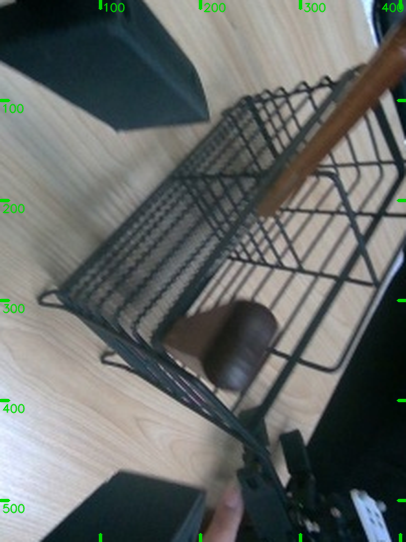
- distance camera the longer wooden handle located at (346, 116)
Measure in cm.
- About 13.1 cm
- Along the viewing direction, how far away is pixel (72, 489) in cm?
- About 27.6 cm
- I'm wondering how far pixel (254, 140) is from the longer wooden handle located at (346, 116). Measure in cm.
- About 22.0 cm
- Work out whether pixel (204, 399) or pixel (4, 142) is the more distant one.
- Pixel (4, 142)
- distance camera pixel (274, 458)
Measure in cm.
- About 43.3 cm
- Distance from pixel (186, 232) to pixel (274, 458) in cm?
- About 27.9 cm
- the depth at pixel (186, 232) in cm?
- About 30.8 cm
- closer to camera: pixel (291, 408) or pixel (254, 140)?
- Pixel (254, 140)
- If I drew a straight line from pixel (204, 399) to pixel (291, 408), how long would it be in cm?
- About 32.6 cm
